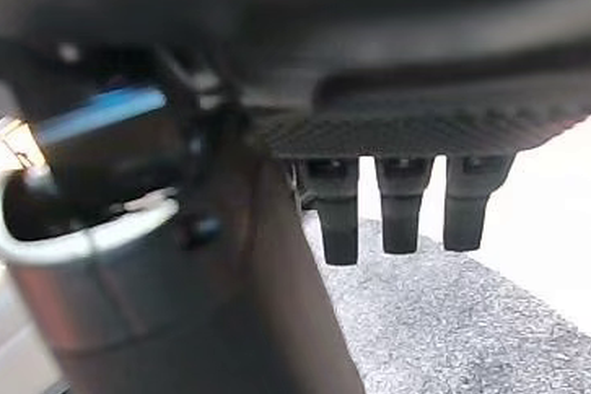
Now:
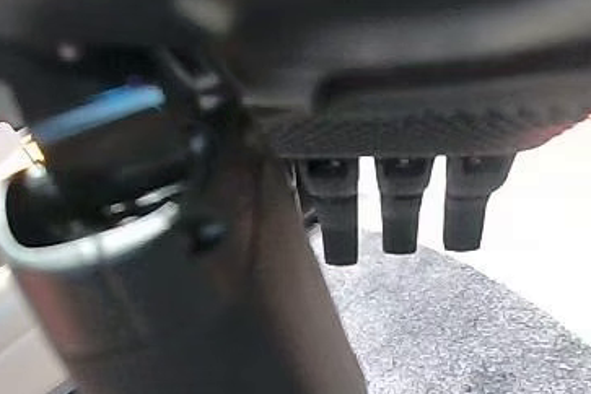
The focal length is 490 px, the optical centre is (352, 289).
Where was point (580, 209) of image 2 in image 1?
[574, 192]
